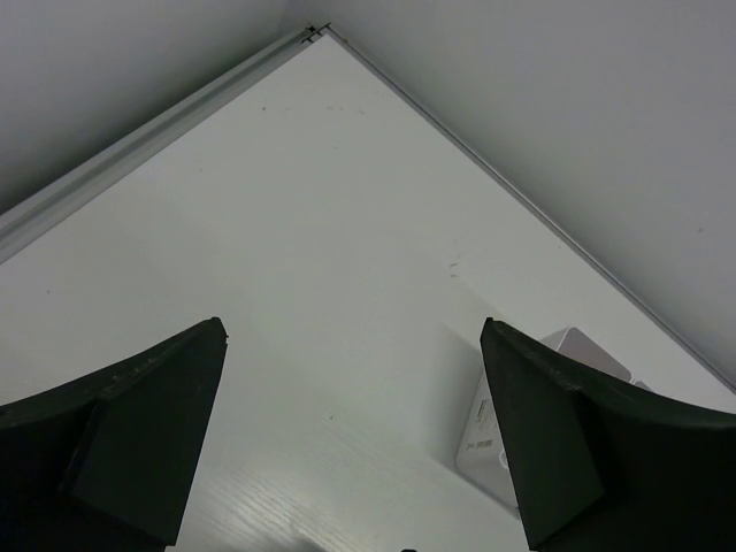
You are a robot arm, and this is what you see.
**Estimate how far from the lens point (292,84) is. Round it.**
61 cm

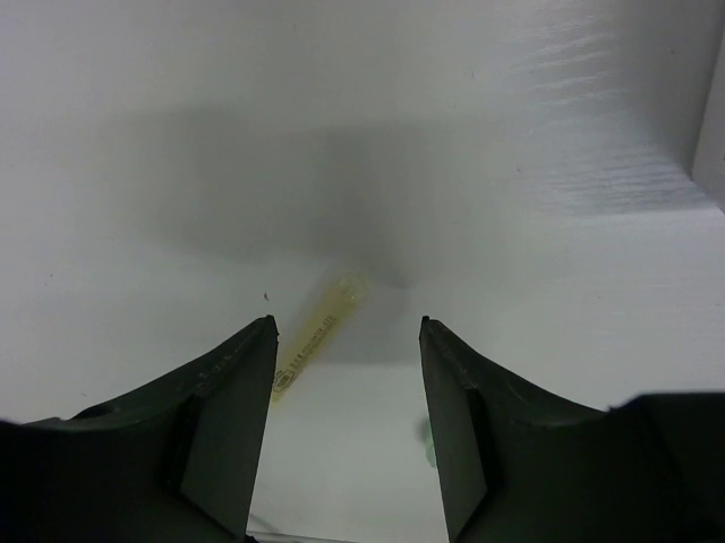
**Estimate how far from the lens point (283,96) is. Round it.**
13 cm

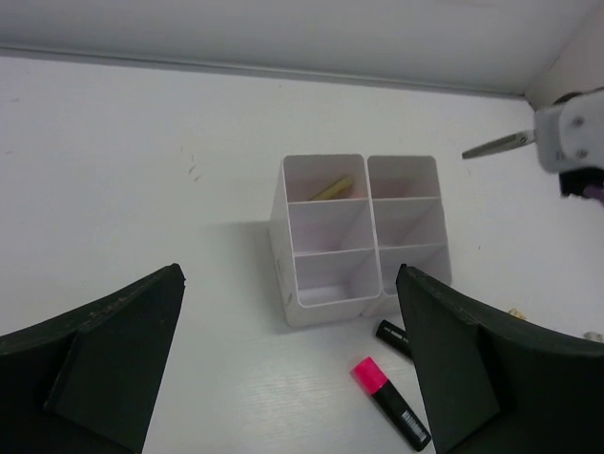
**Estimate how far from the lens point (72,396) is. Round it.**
8 cm

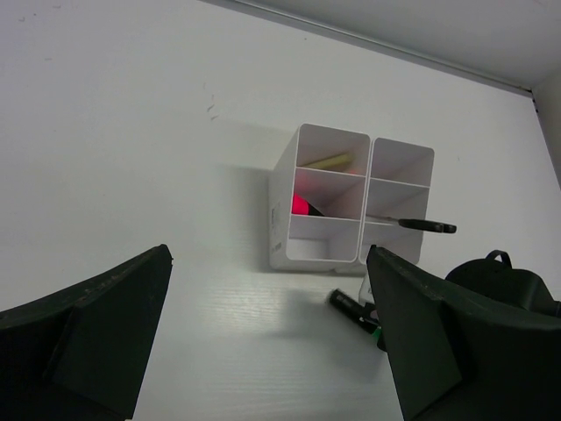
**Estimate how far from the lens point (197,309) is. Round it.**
41 cm

